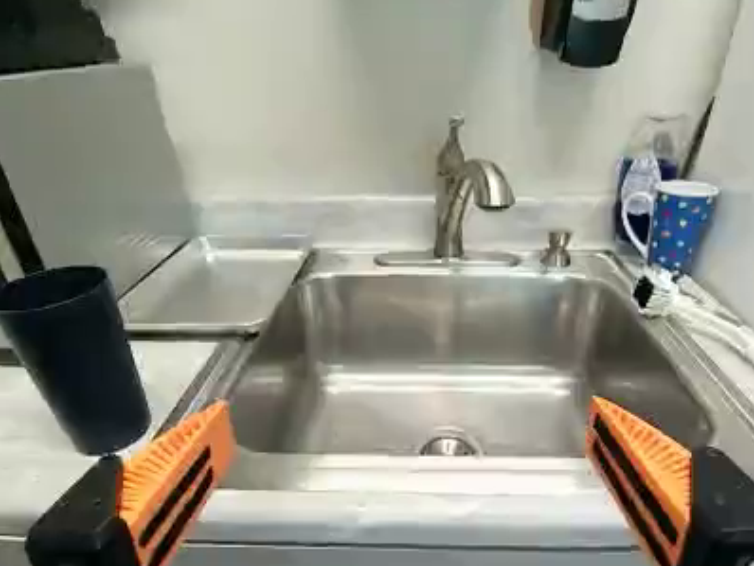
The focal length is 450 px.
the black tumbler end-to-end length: 7.1 inches
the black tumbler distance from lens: 14.1 inches
